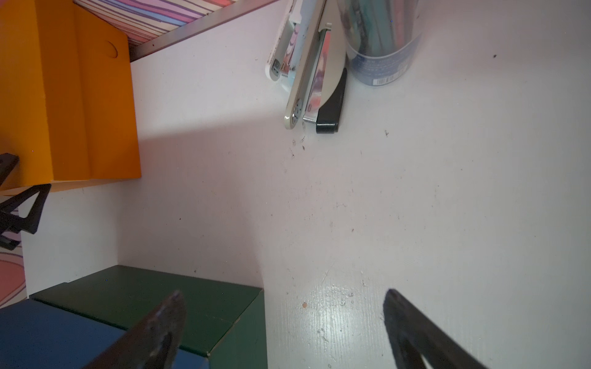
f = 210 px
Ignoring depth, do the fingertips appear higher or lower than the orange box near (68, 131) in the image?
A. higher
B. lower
B
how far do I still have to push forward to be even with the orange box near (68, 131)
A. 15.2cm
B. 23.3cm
B
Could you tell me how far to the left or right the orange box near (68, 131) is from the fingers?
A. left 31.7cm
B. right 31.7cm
A
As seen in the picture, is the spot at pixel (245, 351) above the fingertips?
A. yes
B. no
B
